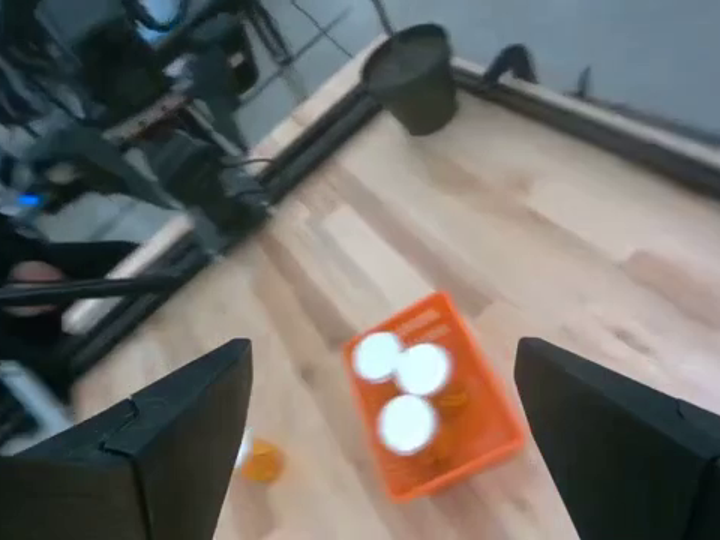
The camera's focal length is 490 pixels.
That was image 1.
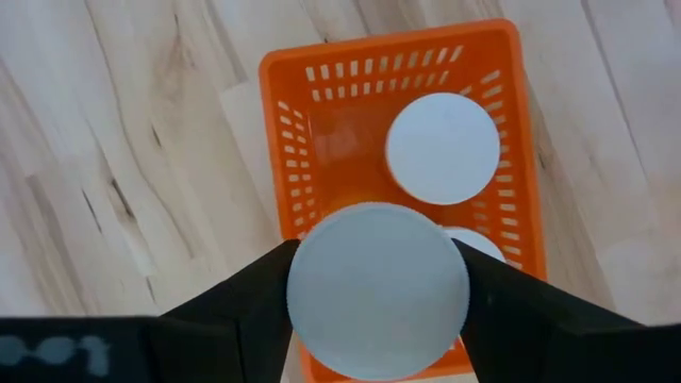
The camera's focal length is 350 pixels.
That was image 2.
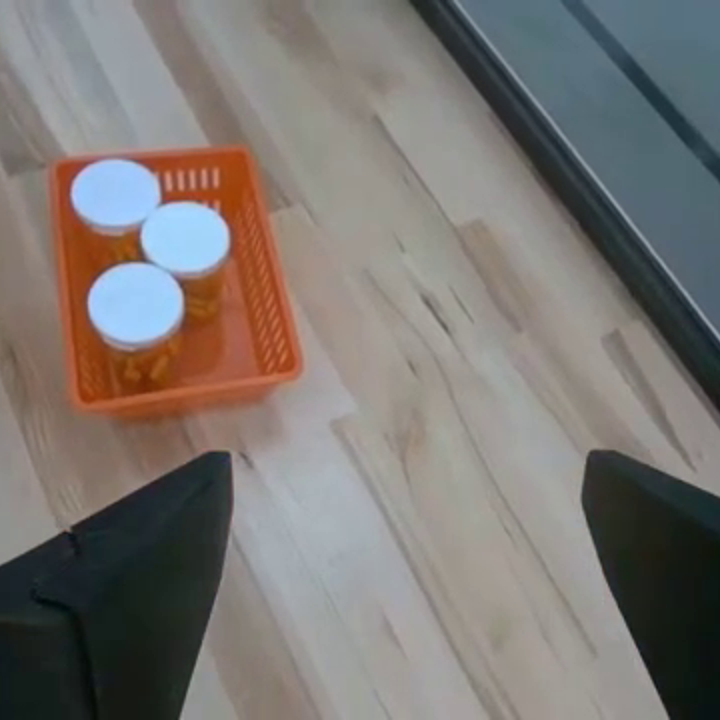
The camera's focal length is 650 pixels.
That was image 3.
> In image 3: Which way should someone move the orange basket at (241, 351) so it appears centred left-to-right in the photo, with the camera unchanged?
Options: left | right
right
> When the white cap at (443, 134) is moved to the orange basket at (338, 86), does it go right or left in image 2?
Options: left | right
left
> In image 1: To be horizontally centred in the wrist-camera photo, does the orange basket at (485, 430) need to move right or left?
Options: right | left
left
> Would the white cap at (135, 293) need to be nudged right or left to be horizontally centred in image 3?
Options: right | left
right
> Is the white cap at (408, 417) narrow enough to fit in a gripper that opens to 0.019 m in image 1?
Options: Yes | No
No
